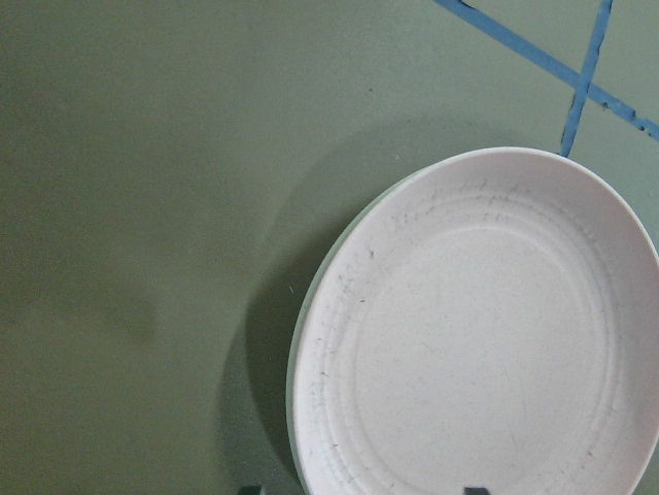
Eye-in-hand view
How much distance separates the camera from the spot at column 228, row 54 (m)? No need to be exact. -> ~0.23 m
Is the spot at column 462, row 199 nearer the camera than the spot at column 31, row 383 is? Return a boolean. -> False
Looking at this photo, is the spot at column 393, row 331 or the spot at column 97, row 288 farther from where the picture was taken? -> The spot at column 393, row 331
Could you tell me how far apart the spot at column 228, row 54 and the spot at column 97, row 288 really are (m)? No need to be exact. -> ~0.12 m
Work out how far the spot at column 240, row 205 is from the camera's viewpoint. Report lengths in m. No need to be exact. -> ~0.23 m
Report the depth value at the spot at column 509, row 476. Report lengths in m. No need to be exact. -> ~0.27 m
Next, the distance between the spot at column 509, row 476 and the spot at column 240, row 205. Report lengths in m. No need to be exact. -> ~0.22 m
